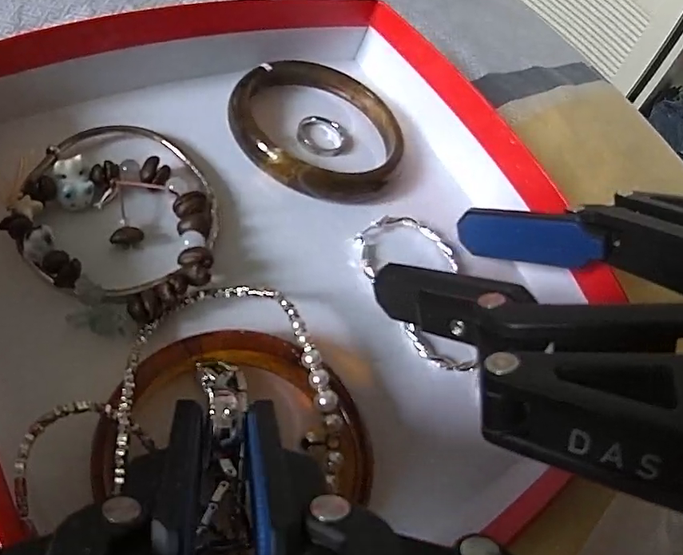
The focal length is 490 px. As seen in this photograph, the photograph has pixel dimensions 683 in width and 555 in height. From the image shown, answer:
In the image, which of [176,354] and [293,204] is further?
[293,204]

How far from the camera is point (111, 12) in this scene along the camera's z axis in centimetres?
19.8

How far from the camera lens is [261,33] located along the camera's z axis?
0.193 metres

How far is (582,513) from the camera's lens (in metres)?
0.151

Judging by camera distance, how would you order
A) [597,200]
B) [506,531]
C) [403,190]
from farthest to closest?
1. [597,200]
2. [403,190]
3. [506,531]

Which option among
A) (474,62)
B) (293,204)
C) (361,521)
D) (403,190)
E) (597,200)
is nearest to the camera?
(361,521)

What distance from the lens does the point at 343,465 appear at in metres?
0.126

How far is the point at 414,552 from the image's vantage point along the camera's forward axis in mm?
73

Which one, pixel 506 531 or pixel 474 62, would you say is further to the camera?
pixel 474 62

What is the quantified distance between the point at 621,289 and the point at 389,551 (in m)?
0.148

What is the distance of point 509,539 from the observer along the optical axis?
10.7cm

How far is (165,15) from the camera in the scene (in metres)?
0.160

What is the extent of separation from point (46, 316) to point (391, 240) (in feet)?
0.406

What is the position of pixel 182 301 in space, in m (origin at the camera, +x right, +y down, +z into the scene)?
(-0.047, 0.007, 0.139)

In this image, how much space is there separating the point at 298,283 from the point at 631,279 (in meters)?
0.184

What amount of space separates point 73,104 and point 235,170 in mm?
70

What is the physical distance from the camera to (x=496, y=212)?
177 millimetres

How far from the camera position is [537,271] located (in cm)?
19.9

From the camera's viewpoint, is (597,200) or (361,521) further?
(597,200)

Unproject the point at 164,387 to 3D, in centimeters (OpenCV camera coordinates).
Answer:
(-4.7, 3.0, 12.3)

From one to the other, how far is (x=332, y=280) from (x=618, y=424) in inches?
4.30

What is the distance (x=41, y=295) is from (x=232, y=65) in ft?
0.421

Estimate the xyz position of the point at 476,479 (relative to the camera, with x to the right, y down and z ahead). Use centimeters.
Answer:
(4.8, 6.5, 15.0)
